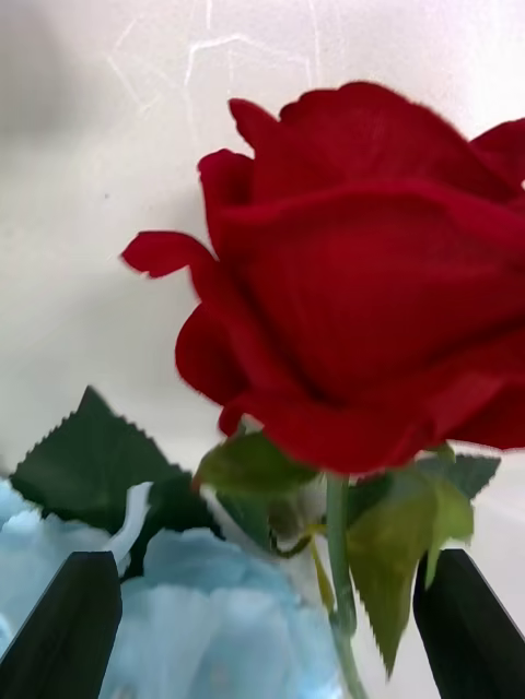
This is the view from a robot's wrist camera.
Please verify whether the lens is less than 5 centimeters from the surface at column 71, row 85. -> No
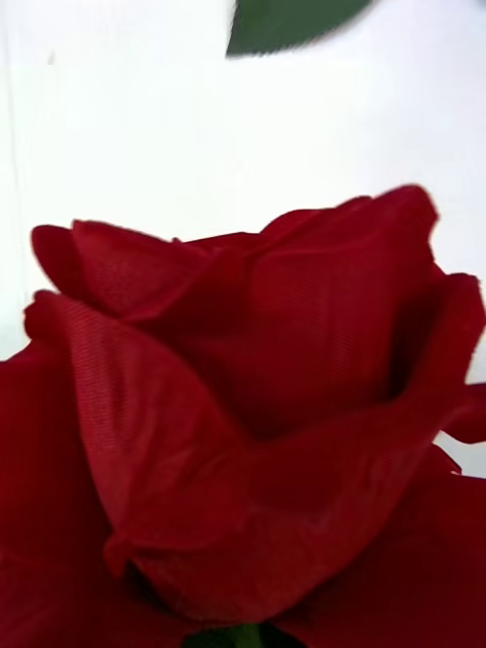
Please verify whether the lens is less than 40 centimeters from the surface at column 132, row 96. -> Yes
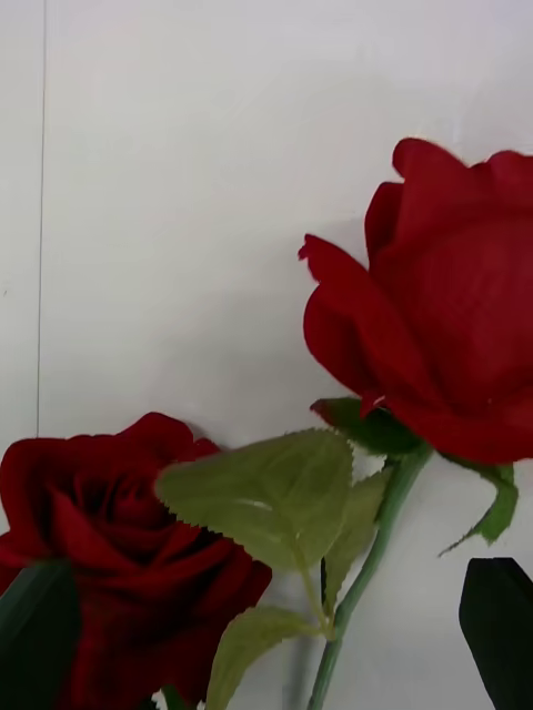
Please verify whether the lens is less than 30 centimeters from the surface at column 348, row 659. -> Yes
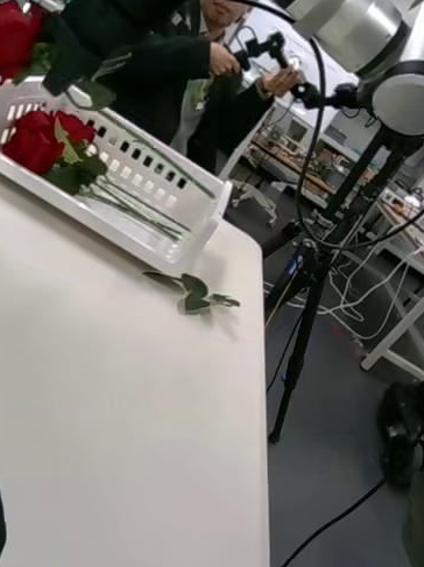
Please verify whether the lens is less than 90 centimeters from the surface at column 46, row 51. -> Yes
